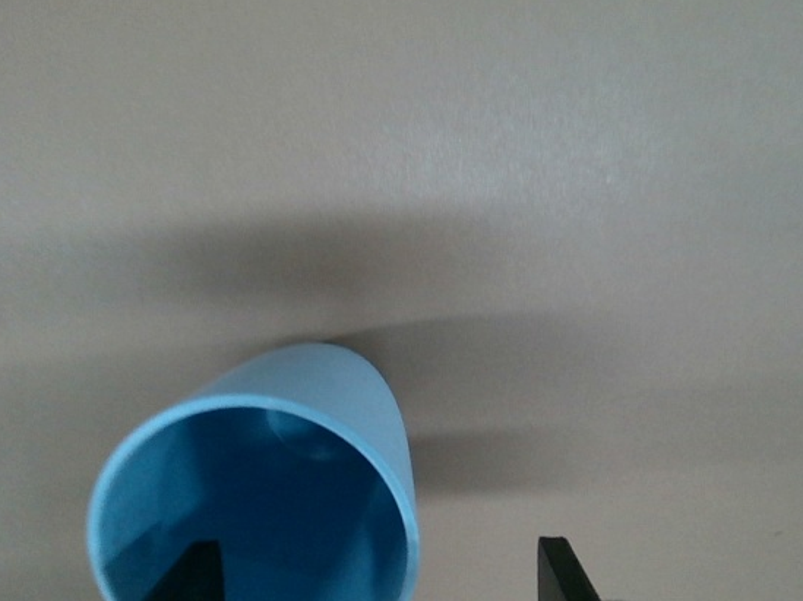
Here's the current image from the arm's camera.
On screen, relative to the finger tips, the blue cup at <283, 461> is higher.
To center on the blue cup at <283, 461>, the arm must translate left.
